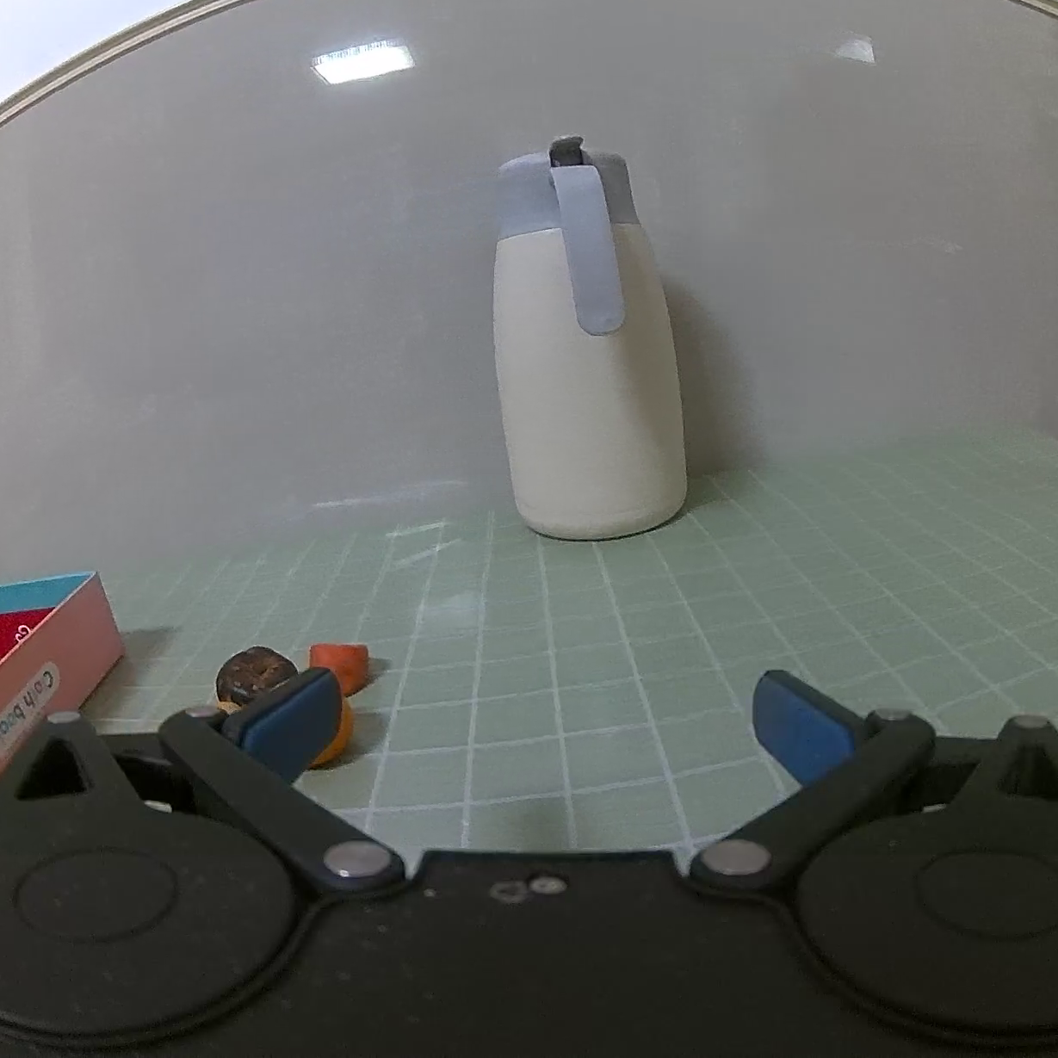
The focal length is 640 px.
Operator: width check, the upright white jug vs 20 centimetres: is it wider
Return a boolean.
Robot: false
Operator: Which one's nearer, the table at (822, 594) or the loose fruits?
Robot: the loose fruits
